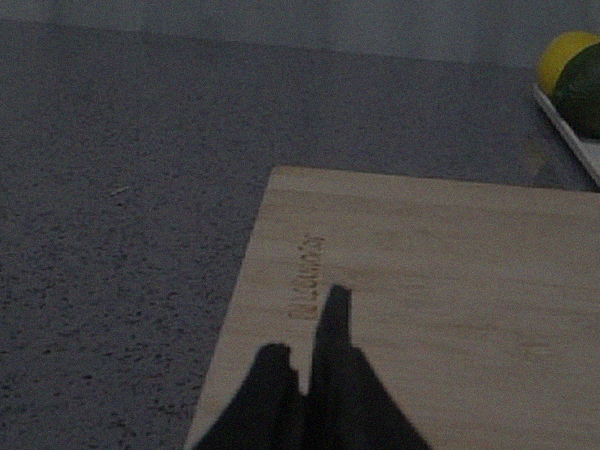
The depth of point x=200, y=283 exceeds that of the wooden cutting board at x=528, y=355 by 64 mm.
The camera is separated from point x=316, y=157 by 483 mm.
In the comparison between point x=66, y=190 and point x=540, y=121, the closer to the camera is point x=66, y=190.
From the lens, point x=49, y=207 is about 392 mm away.
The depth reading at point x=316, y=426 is 117 mm.
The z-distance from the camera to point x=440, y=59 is 772 mm.
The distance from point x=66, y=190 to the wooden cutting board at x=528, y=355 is 252 mm.
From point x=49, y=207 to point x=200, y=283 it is 107 mm.
